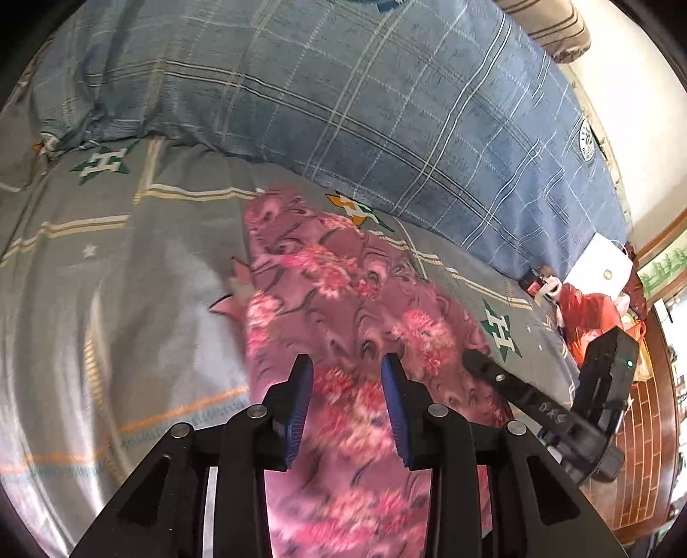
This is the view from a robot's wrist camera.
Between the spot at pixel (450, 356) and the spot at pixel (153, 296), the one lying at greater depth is the spot at pixel (450, 356).
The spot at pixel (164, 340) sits 0.129 metres from the camera.
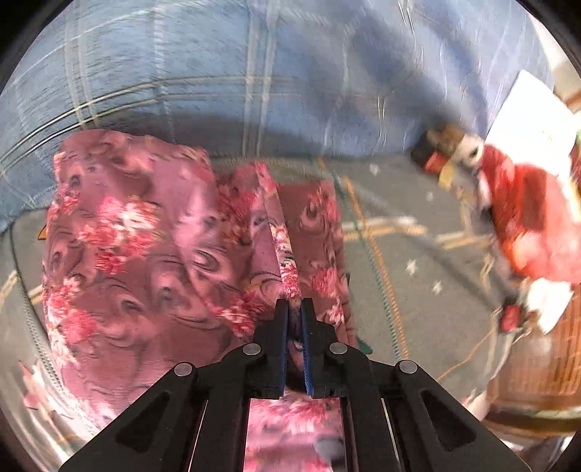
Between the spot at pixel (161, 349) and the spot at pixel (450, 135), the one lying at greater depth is the spot at pixel (450, 135).
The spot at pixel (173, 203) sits 0.133 metres from the camera.
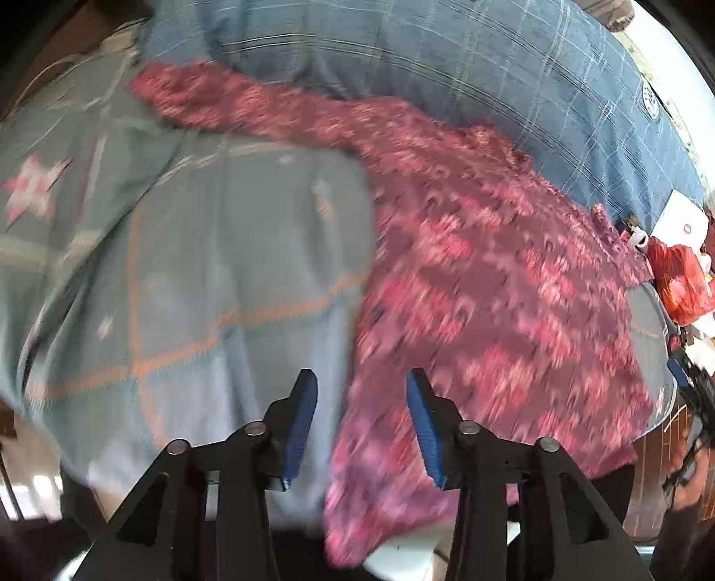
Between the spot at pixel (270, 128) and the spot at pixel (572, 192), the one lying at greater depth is the spot at pixel (572, 192).
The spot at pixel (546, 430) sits 0.203 metres from the camera.
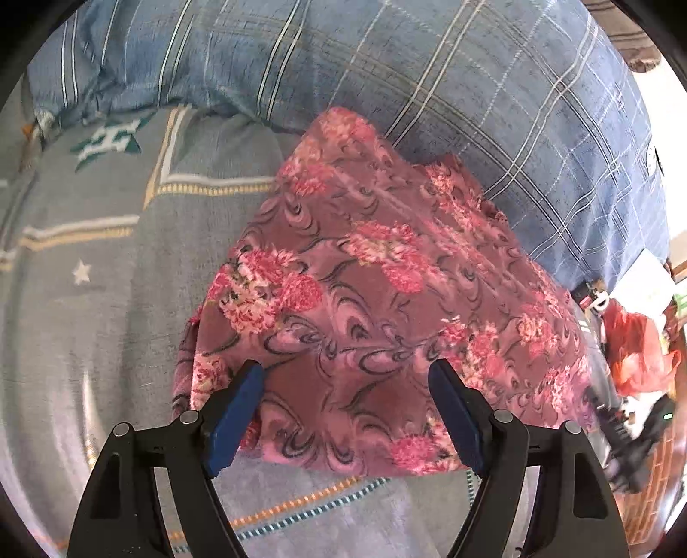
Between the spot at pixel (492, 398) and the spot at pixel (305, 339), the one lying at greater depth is the spot at pixel (492, 398).
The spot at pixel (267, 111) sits 0.214 metres from the camera.
